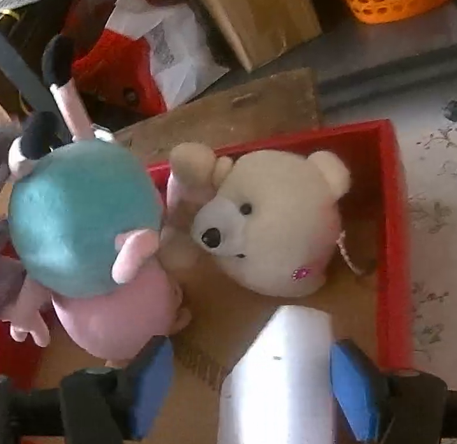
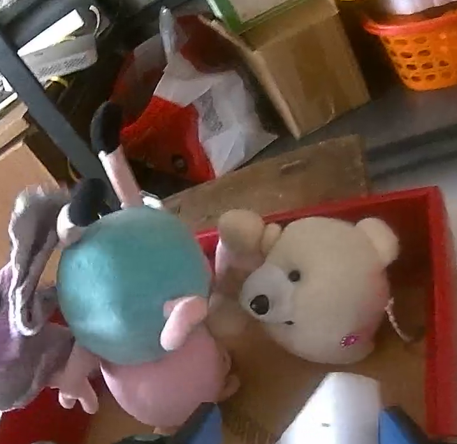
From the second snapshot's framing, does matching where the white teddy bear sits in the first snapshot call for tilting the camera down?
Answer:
Yes.
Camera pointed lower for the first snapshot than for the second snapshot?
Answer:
Yes.
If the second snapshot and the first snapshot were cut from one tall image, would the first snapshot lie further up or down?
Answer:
Down.
